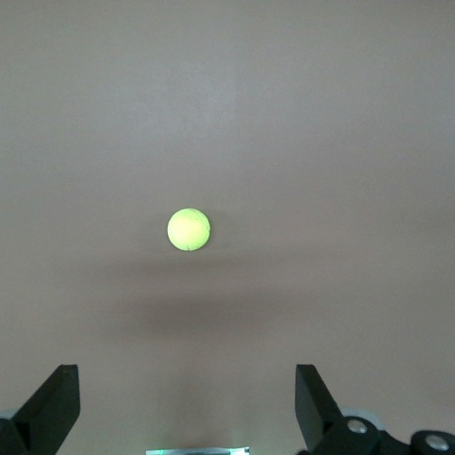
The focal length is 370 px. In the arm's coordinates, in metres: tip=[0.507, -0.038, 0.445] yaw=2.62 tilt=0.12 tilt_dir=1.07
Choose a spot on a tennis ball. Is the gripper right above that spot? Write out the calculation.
Tennis ball: at (188, 228)
Where the gripper would land: (203, 216)
Error right in the image ≈ -0.024 m
Error up in the image ≈ -0.017 m
Image right, in the arm's axes = (cos(yaw), sin(yaw)) = (cos(2.62), sin(2.62)) = (-0.867, 0.498)
Image up, in the arm's axes = (-sin(yaw), cos(yaw)) = (-0.498, -0.867)
Move = error right * image right + error up * image up = -0.024 * (-0.867, 0.498) + (-0.017) * (-0.498, -0.867) = (0.029, 0.003) m
Target = tip + move = (0.507, -0.038) + (0.029, 0.003) = (0.536, -0.035) m
Length of the move = sqrt(0.029^2 + 0.003^2) = 0.029 m
Lined up (within 0.02 m)? 0.029 >= 0.02, so no
